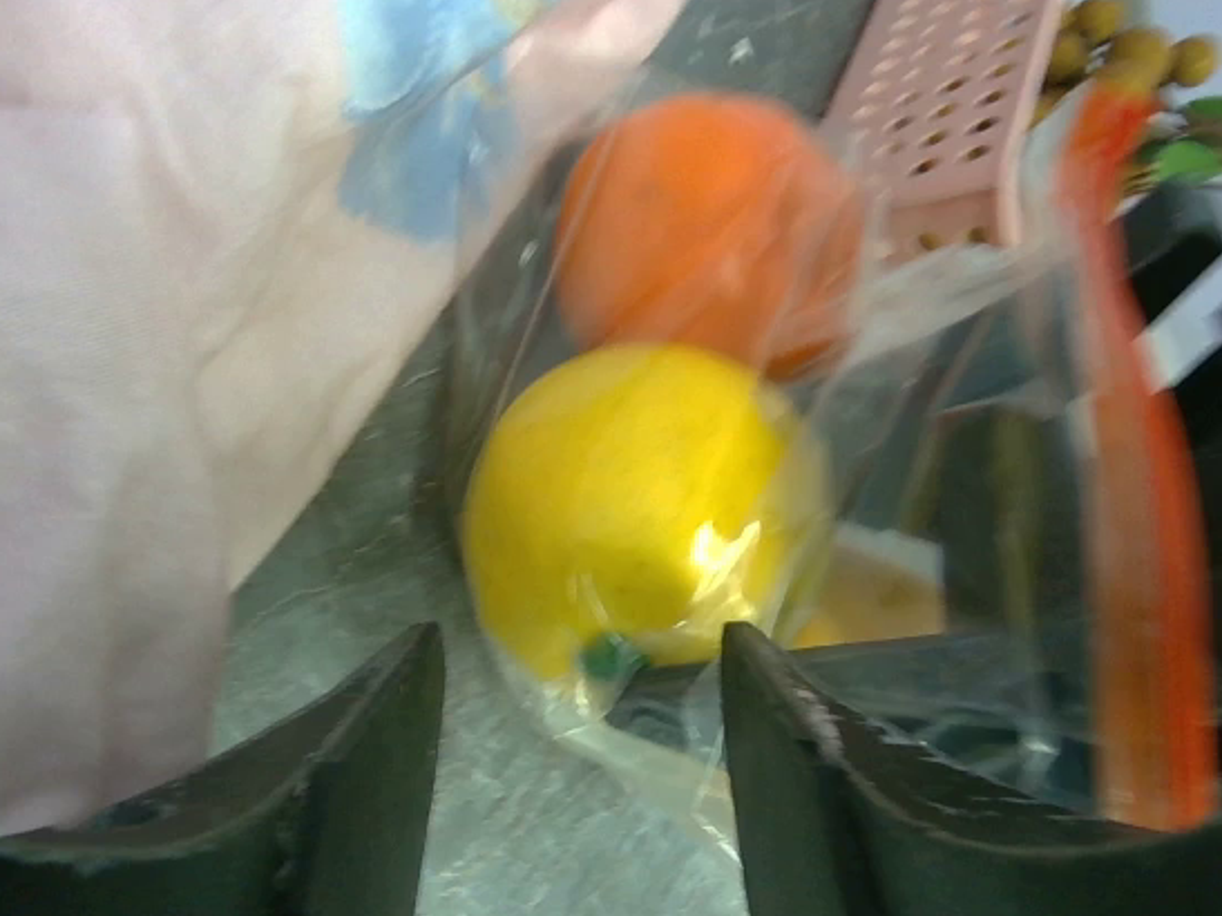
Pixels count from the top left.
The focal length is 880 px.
I need the pink basket at (932, 103) at the orange fruit at (709, 222). Do I move it left or right in the picture?
left
Looking at this image, is the yellow fruit at (646, 506) too wide for a gripper whose fingers open to 0.2m? Yes or no?
no
Which horizontal direction in the frame leads the yellow fruit at (646, 506) to the pink basket at (932, 103)?
right
Which is it for the pink basket at (932, 103) to reach the orange fruit at (709, 222): farther from the camera, or closer to it?
closer
